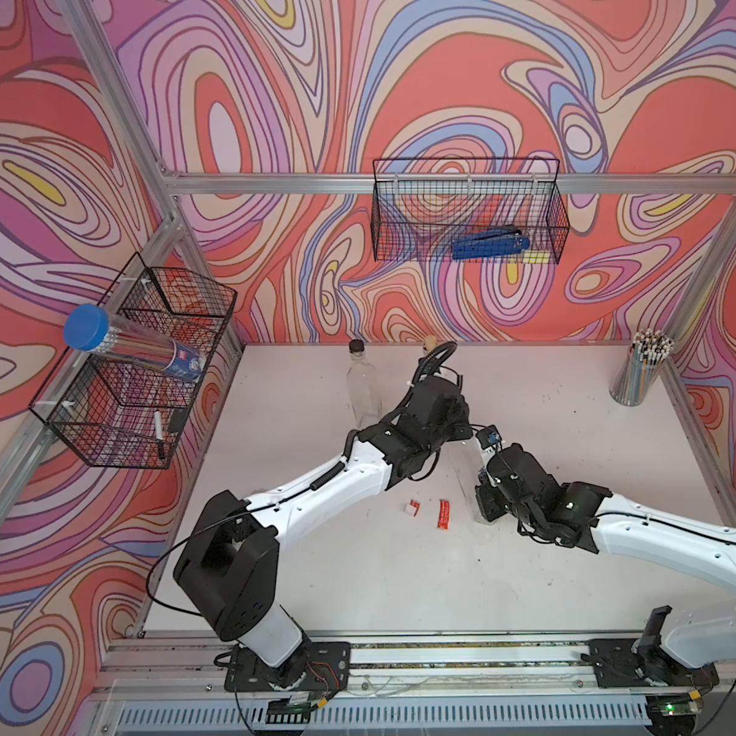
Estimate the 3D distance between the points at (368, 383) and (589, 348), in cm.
67.7
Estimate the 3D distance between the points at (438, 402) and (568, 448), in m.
0.520
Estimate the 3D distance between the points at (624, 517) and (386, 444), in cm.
31.3
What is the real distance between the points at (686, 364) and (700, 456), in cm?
27.3
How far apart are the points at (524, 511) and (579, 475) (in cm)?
39.8
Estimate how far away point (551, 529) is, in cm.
58.9
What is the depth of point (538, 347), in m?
1.250
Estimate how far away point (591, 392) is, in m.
1.125
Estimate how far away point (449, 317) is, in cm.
121.0
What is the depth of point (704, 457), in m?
1.035
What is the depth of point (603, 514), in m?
0.546
